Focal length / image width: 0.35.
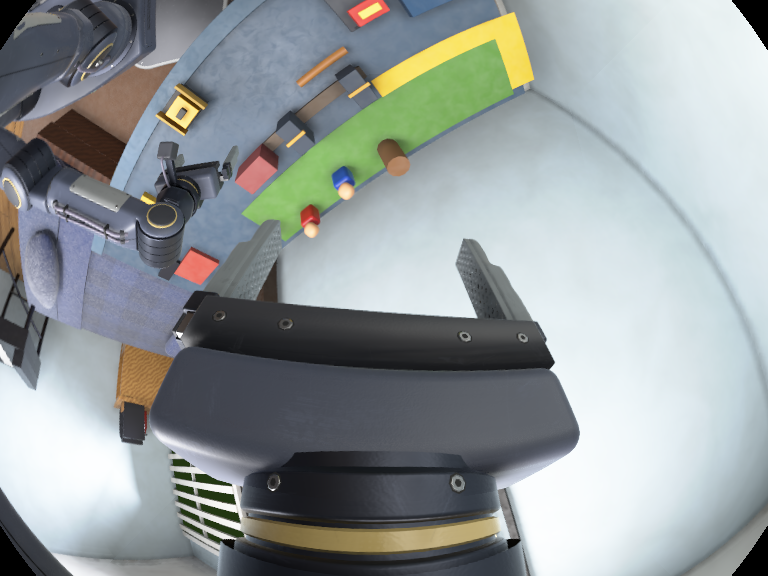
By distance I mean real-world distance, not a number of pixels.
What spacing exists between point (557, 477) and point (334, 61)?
1400 millimetres

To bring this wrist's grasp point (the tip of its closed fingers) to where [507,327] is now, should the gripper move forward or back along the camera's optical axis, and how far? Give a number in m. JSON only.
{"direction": "back", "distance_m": 0.081}

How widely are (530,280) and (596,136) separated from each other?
35.26 inches

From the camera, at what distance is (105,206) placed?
7.86 inches

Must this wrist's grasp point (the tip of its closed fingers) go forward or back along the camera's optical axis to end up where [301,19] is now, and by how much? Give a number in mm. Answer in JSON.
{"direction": "forward", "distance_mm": 235}

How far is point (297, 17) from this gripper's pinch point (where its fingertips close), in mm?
679

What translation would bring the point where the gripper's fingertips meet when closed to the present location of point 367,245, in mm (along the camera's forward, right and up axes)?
(1282, -81, 200)

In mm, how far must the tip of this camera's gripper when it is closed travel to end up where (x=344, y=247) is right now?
1405

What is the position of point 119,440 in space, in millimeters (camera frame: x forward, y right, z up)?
(1520, -2735, -1577)

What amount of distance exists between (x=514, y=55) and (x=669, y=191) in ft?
2.796

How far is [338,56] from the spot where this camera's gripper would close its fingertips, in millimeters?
644

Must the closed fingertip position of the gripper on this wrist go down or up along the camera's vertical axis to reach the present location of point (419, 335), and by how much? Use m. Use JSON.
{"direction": "down", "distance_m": 0.041}

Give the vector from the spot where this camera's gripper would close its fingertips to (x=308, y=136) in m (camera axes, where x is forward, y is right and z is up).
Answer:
(0.445, -0.186, 0.361)

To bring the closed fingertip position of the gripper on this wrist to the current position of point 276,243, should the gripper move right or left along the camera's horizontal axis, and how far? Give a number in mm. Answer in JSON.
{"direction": "left", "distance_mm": 55}

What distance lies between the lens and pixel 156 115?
0.421 meters

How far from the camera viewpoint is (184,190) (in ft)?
0.968

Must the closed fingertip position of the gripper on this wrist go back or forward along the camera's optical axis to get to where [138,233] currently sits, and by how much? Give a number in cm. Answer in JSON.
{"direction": "forward", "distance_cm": 7.3}

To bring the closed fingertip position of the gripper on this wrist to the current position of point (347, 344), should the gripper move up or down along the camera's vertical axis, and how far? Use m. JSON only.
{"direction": "down", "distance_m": 0.042}

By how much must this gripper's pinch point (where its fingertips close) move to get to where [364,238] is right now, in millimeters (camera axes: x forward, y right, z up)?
(1313, -100, 244)

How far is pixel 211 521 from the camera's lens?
1334 millimetres
